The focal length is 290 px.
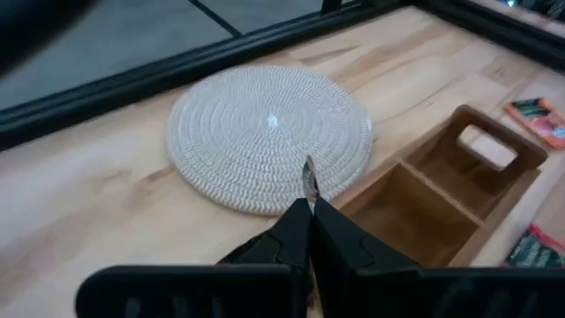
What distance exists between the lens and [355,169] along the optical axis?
0.25m

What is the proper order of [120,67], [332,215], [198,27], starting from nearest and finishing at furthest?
[332,215], [120,67], [198,27]

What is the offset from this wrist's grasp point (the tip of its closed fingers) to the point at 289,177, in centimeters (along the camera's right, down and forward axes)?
(-0.6, -0.5, 12.9)

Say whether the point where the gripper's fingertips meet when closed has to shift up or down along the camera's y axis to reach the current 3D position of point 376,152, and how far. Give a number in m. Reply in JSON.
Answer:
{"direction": "up", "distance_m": 0.028}

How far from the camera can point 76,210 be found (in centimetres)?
21.2

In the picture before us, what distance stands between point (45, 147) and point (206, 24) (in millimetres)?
2049

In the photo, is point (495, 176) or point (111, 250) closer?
point (111, 250)

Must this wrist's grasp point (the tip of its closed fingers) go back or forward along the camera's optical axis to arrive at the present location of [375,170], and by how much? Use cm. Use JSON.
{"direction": "forward", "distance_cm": 8.9}

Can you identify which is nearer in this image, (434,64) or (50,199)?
(50,199)

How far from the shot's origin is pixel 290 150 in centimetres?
25.8

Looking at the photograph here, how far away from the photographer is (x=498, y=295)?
0.04 metres

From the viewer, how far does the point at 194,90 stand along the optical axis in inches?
11.84

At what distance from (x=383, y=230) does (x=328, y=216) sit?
0.481ft

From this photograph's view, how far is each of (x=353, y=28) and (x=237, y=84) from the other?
229 millimetres

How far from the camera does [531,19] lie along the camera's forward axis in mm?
499

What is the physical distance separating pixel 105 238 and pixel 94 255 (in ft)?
0.04

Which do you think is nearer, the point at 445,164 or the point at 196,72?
the point at 445,164

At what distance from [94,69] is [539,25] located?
192.5 centimetres

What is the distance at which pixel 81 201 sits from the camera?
0.713 ft

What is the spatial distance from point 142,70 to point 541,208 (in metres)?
0.40

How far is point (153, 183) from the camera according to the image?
23.3cm

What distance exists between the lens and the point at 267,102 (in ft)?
0.98

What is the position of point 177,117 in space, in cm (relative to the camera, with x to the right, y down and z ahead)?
(-10.2, -4.3, 27.4)

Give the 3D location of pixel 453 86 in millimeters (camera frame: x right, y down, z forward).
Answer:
(213, -95, 358)

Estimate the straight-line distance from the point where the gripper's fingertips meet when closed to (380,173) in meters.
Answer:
0.10

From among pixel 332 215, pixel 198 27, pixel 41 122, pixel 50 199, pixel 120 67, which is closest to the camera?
pixel 332 215

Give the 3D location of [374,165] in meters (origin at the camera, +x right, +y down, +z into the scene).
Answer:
(0.083, 0.004, 0.263)
